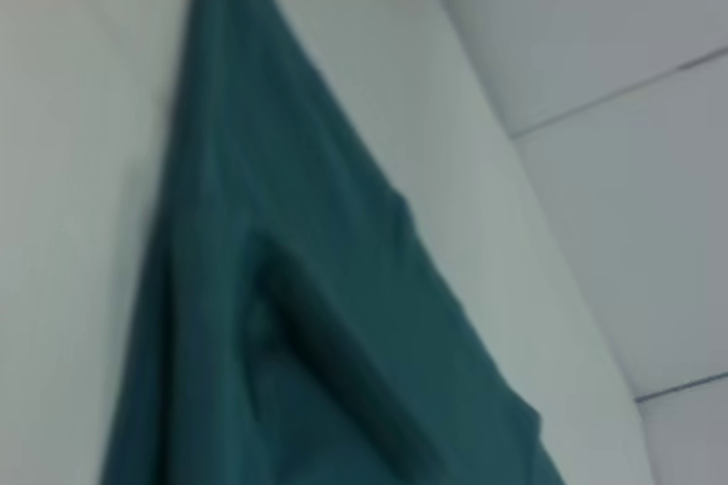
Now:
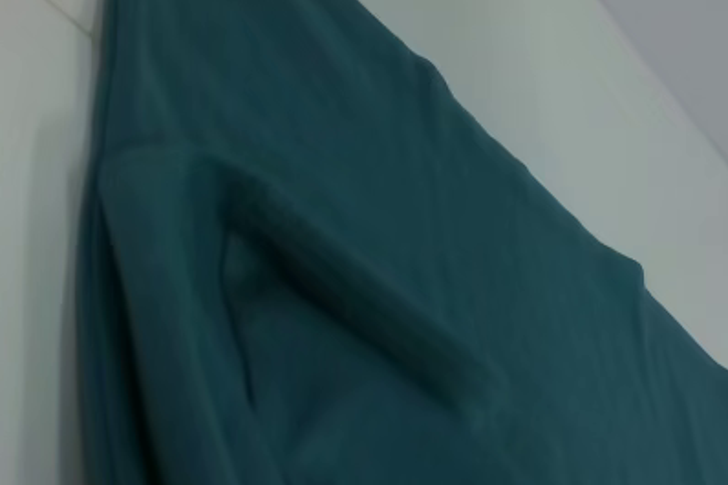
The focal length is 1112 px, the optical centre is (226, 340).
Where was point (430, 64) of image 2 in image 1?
[405, 200]
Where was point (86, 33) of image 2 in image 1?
[168, 105]
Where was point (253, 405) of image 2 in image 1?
[255, 442]
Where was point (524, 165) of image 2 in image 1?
[462, 305]
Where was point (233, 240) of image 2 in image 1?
[256, 303]
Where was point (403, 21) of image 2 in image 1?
[388, 158]
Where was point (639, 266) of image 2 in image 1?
[538, 416]
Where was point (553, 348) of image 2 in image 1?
[467, 466]
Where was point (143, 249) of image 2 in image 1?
[195, 292]
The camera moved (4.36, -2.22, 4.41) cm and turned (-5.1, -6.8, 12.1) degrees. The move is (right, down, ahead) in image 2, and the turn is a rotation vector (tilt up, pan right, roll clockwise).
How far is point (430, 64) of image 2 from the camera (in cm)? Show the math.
Same point in image 1: (405, 200)
Lens distortion: small
Without the rotation = (405, 200) rotated by (5.1, 6.8, -12.1) degrees = (501, 43)
Disparity in x = 501 - 430 = 71 px
Pixels from centre = 501 - 226 = 275 px
Depth = (focal length · move right - pixels from centre · move ahead) / disparity = (1112 · 4.36 - 275 · 4.41) / 71 = (4848.32 - 1212.75) / 71 = 3635.57 / 71 = 51.2 cm
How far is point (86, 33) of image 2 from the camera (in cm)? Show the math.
Same point in image 1: (168, 105)
Lens distortion: small
Without the rotation = (168, 105) rotated by (5.1, 6.8, -12.1) degrees = (240, 4)
Disparity in x = 240 - 86 = 154 px
Pixels from centre = 240 - 226 = 14 px
Depth = (focal length · move right - pixels from centre · move ahead) / disparity = (1112 · 4.36 - 14 · 4.41) / 154 = (4848.32 - 61.74) / 154 = 4786.58 / 154 = 31.1 cm
